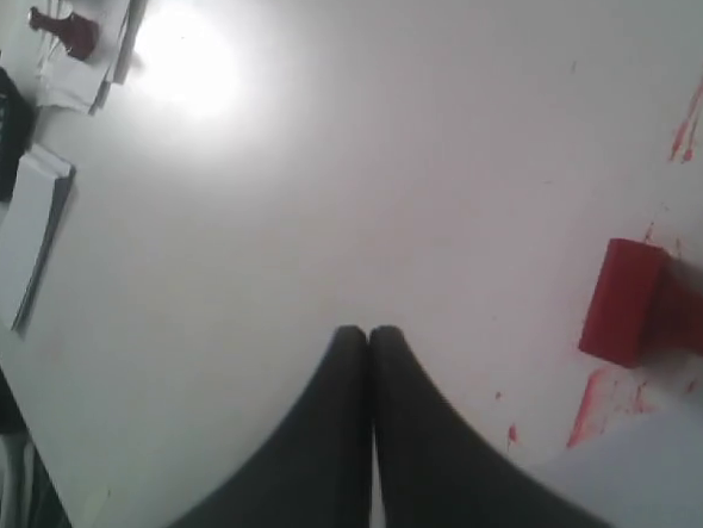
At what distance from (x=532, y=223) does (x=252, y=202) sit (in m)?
0.179

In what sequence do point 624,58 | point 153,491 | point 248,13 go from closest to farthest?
point 624,58 → point 153,491 → point 248,13

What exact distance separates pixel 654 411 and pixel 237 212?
0.251m

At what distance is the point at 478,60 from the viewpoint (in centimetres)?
27.2

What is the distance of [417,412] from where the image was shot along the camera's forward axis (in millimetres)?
85

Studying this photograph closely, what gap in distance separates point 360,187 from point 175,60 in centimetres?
23.0

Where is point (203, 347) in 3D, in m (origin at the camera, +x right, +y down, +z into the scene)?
(-0.090, 0.051, 0.363)

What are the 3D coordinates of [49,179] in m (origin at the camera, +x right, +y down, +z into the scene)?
(-0.271, -0.076, 0.531)

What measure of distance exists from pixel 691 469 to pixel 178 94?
1.274 ft

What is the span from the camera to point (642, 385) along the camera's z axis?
0.684 feet

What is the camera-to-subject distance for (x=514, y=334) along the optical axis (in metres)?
0.240

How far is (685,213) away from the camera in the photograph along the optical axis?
0.681ft

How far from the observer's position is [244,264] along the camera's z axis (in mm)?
352

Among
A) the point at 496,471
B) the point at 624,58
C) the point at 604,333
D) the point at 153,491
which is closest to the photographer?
the point at 496,471

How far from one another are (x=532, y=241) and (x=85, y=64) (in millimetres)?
476

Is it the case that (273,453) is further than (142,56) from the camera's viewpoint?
No

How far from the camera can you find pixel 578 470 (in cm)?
21.8

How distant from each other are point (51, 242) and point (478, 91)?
1.348 feet

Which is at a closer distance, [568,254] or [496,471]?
[496,471]

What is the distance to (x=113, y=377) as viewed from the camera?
421mm

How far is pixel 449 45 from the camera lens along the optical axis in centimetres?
28.3

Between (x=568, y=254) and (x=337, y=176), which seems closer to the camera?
(x=568, y=254)

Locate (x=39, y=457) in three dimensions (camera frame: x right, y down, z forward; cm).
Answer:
(-24.6, 15.2, 47.9)
